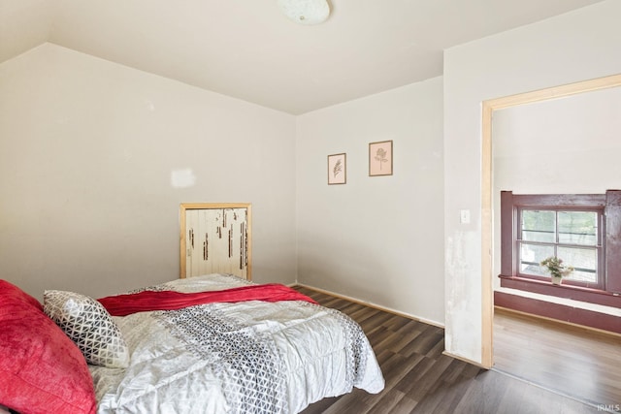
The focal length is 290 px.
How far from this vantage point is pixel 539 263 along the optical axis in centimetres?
326

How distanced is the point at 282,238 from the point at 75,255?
8.03 ft

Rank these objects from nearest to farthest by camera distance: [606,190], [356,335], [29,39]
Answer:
[356,335], [29,39], [606,190]

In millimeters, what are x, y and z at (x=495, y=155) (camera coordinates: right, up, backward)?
(2070, 576, -3258)

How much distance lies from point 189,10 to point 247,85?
134 cm

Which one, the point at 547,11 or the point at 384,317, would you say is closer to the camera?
the point at 547,11

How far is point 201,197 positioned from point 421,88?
9.23ft

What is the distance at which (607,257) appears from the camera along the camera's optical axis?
9.11 ft

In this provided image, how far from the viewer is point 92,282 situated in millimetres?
2693

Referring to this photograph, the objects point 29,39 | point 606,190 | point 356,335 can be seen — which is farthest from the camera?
point 606,190

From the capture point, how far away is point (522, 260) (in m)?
3.38

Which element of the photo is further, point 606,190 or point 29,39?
point 606,190

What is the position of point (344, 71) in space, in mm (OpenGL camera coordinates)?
(353, 1391, -2979)

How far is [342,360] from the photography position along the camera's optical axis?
5.69 feet

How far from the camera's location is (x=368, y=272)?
3.70 meters

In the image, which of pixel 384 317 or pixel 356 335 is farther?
pixel 384 317

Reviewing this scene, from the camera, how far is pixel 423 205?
3225 millimetres

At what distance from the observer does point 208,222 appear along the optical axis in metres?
3.51

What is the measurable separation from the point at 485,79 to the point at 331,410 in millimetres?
2670

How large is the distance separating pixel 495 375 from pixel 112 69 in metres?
4.23

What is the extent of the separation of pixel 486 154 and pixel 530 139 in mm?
1000

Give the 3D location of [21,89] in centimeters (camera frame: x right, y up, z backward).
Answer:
(-232, 94, -234)

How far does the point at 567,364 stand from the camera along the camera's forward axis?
2.29 metres
